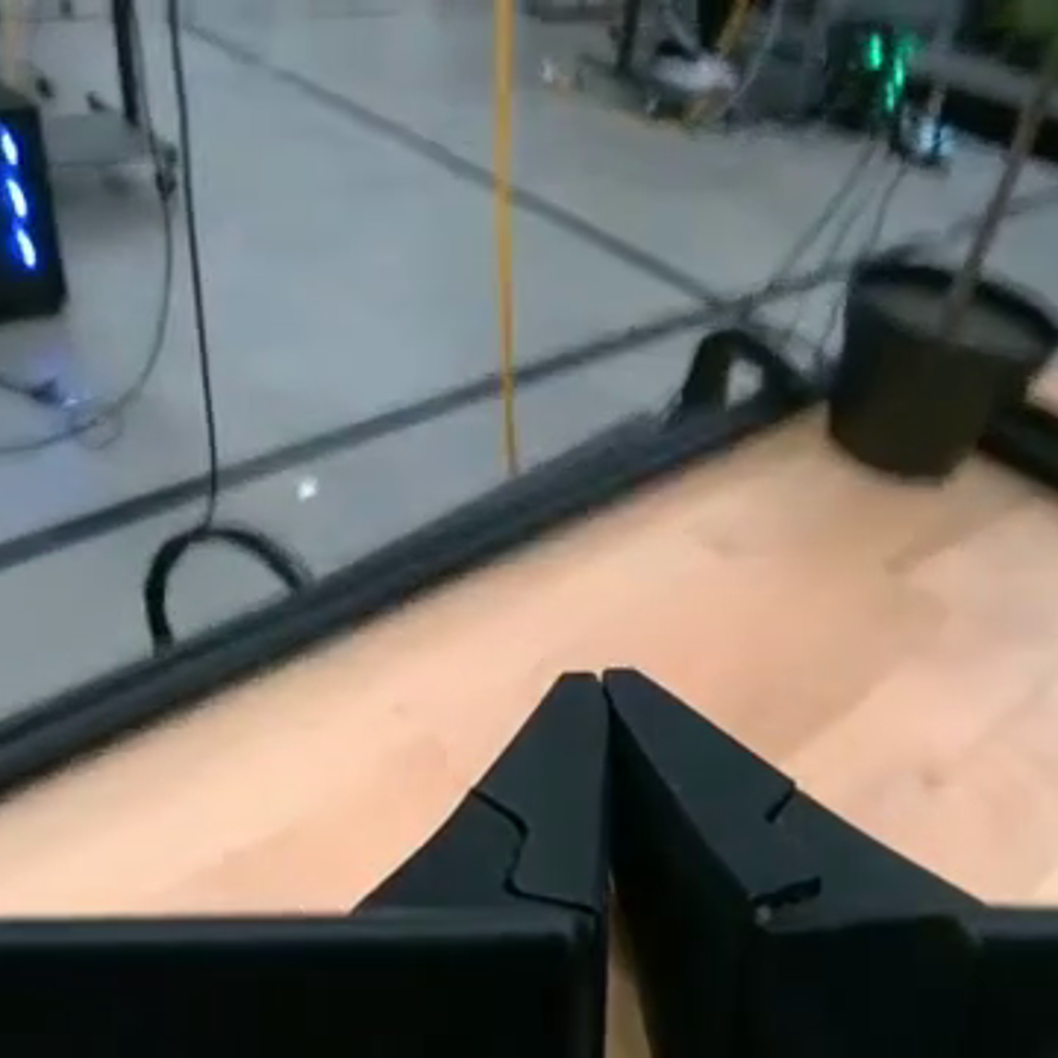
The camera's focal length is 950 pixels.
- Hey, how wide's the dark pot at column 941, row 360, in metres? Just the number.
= 0.102
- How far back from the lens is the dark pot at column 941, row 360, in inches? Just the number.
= 20.2
